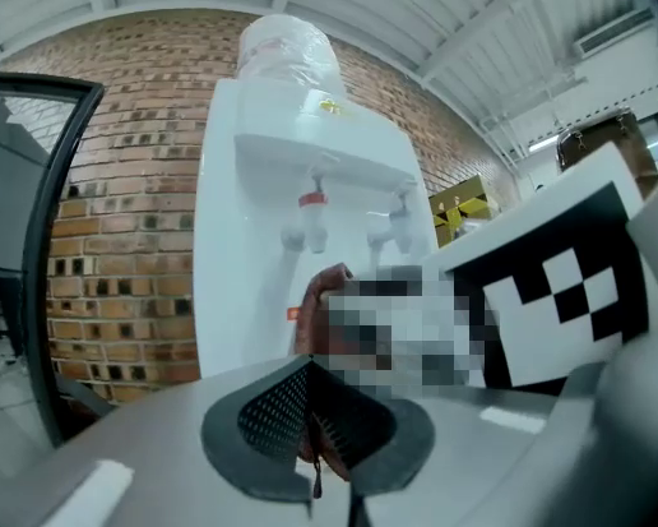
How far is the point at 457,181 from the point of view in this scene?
50.73 inches

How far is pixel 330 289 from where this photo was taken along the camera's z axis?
6.68 inches

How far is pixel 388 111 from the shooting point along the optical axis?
101.4 cm

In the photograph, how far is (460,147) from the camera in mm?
1541

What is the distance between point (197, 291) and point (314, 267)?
0.368 ft

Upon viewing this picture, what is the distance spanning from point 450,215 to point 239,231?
0.767 meters

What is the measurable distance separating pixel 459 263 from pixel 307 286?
15.1cm

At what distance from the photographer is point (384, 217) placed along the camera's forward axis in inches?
10.10

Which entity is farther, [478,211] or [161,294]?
[478,211]

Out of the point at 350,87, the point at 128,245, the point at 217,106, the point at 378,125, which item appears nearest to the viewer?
the point at 217,106

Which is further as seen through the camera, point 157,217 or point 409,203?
point 157,217

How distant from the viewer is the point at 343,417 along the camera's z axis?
3.02 inches

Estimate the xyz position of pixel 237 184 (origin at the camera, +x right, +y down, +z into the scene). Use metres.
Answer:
(-0.078, -0.069, 0.148)

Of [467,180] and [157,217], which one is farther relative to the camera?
[467,180]

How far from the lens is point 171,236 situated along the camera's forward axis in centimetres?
42.9

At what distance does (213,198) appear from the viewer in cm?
13.0

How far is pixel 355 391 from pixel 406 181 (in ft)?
0.898

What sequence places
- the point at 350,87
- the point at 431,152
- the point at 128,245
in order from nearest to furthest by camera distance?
the point at 128,245 → the point at 350,87 → the point at 431,152

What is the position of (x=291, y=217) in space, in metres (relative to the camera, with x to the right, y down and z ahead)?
(-0.038, -0.047, 0.191)

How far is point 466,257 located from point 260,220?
169 millimetres

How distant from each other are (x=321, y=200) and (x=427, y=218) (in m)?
0.183

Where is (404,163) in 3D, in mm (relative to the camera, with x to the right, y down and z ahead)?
(110, -141, 251)

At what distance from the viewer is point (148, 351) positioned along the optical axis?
0.358 metres
